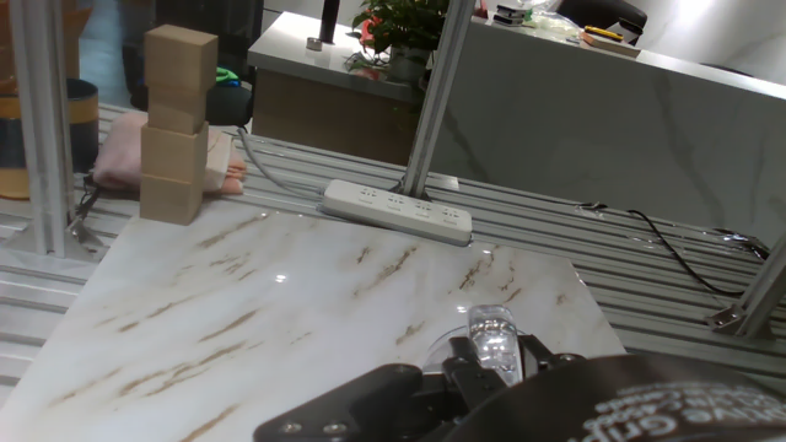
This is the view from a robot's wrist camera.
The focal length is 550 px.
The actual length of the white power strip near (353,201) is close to 218 mm.
